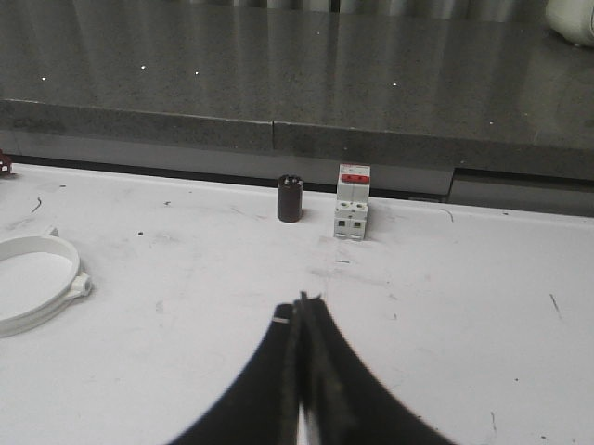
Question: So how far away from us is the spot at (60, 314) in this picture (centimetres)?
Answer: 42.6

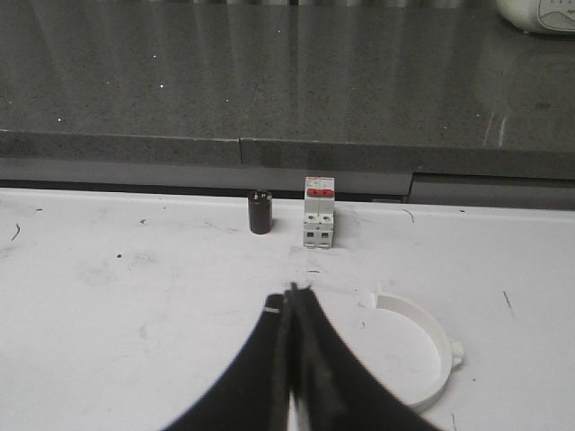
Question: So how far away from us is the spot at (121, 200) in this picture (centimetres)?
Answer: 61.8

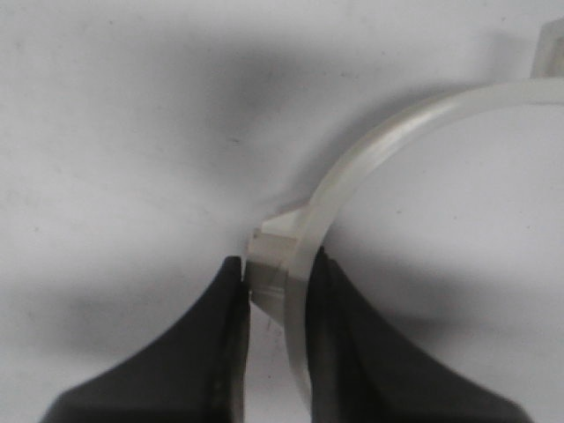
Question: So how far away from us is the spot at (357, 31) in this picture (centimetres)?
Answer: 12.7

